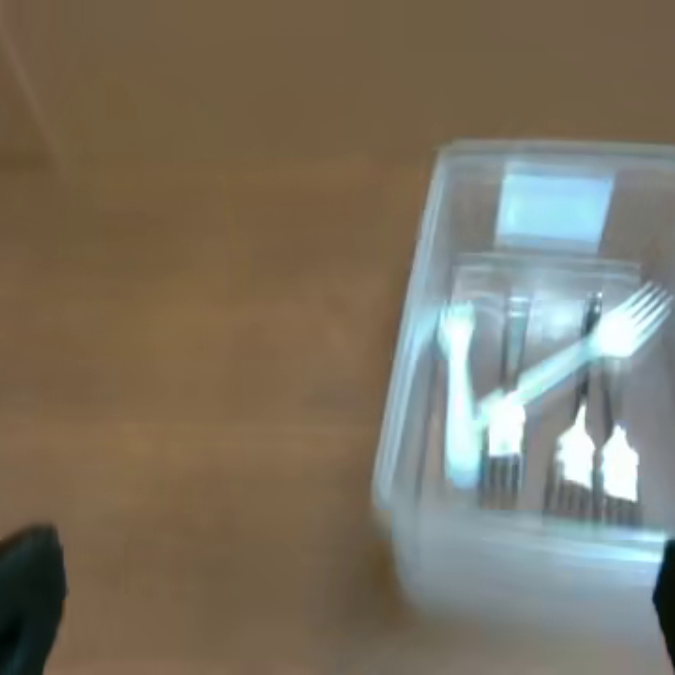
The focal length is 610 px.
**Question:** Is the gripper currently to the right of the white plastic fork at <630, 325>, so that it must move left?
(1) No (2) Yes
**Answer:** 1

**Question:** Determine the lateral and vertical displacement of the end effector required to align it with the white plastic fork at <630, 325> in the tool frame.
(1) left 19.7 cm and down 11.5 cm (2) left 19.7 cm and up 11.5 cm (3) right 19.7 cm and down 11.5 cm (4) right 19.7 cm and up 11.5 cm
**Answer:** 3

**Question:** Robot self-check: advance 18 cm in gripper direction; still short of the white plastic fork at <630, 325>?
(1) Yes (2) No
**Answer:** 1

